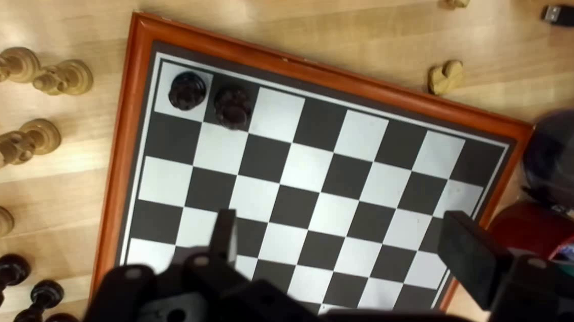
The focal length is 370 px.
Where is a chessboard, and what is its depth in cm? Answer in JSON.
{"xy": [353, 156], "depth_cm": 34.2}
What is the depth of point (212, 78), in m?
0.302
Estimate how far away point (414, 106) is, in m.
0.337
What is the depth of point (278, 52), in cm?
30.9
